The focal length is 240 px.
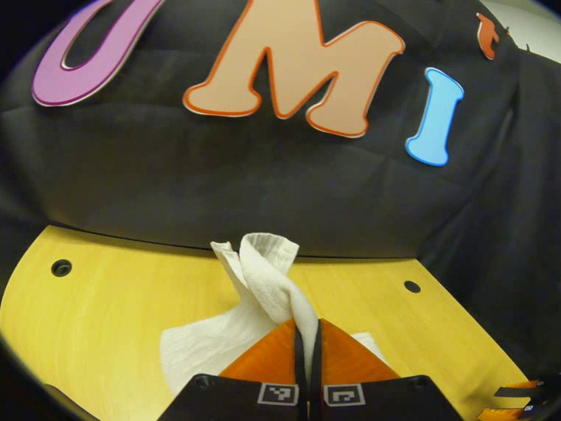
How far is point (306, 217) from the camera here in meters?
0.489

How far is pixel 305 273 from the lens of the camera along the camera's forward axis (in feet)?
1.798

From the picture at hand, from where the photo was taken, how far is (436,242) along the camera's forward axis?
2.146ft

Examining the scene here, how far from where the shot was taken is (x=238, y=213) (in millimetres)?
456

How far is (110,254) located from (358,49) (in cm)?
68.5

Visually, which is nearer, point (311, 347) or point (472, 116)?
point (311, 347)

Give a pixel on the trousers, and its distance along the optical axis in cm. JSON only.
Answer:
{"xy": [267, 282], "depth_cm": 16.5}

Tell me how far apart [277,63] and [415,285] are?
69.4 cm

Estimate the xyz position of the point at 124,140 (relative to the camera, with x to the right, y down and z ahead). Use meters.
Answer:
(-0.260, -0.131, 0.311)

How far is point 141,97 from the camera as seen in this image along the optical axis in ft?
0.911

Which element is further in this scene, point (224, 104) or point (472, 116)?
point (472, 116)

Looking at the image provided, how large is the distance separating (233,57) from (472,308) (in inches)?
42.99

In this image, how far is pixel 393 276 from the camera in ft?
1.932

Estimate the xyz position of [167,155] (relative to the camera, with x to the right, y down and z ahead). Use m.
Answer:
(-0.190, -0.103, 0.354)

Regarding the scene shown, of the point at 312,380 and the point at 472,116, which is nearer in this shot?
the point at 312,380

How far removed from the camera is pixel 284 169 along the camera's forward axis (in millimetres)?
416

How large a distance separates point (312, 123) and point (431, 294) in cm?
60.4

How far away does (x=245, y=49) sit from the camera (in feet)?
0.882
